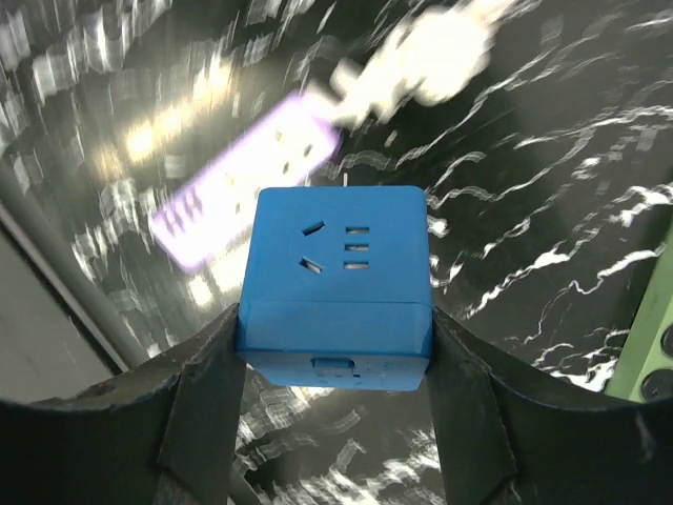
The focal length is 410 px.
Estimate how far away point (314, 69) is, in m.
0.317
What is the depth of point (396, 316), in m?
0.119
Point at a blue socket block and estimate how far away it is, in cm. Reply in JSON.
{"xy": [334, 312], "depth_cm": 11.9}
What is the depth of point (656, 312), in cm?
33.7
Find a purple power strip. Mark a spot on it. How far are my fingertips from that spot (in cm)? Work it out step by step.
Where the fingertips would meet: pixel (335, 310), depth ≈ 14.9 cm
Purple power strip: pixel (290, 142), depth ≈ 29.2 cm
Ahead = object depth - fingertip depth = 29.2 - 14.9 = 14.3 cm
Right of the fingertips ≈ -3.4 cm
Down from the fingertips ≈ -10.1 cm
Straight-line distance = sqrt(ahead^2 + right^2 + down^2) = sqrt(14.3^2 + (-3.4)^2 + (-10.1)^2) = 17.8 cm
